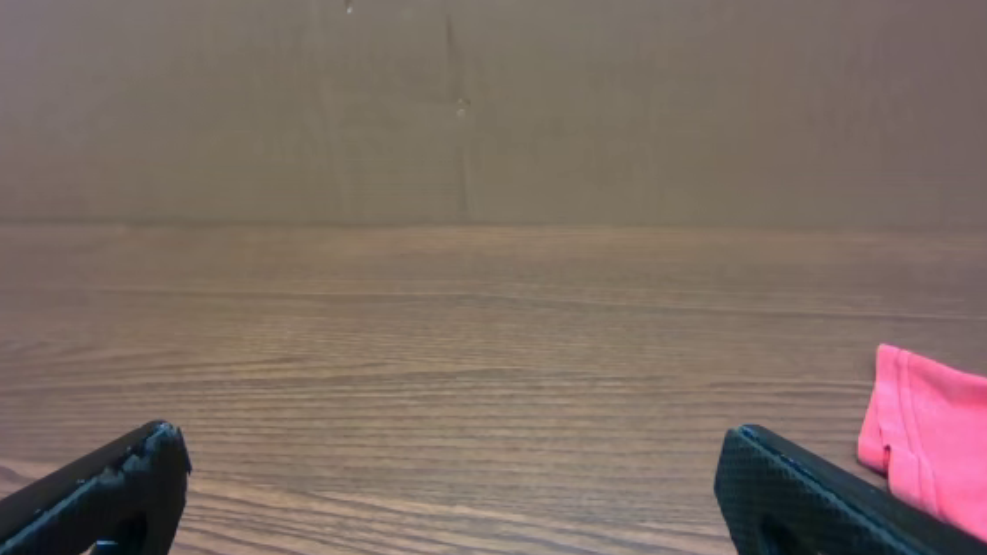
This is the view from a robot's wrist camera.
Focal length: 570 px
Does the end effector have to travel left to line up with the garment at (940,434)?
Nope
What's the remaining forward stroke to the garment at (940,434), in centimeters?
17.4 cm
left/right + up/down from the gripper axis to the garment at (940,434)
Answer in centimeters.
Right 27.2 cm, then down 15.6 cm
